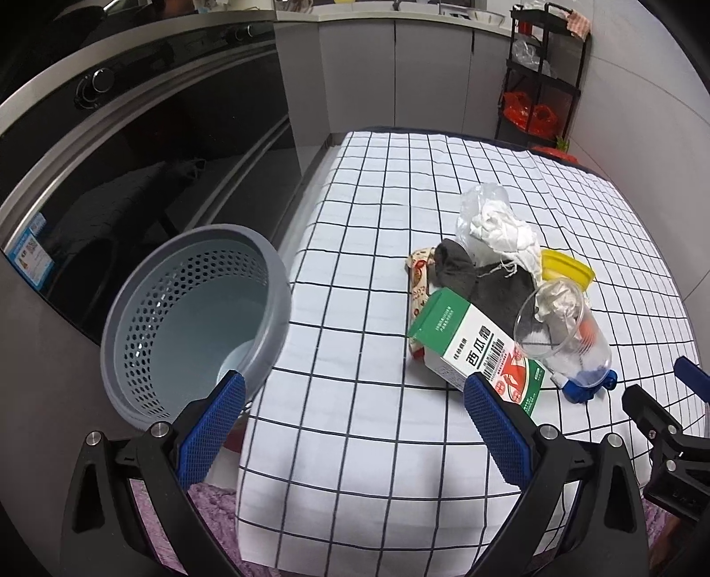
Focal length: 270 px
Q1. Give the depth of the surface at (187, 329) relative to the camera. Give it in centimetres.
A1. Somewhere near 38.7 cm.

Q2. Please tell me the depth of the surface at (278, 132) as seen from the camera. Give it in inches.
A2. Approximately 29.0 in.

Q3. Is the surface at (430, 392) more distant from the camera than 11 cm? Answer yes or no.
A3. yes

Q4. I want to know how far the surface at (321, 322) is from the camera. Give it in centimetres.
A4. Its depth is about 25.4 cm.

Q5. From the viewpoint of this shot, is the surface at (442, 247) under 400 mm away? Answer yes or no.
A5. yes

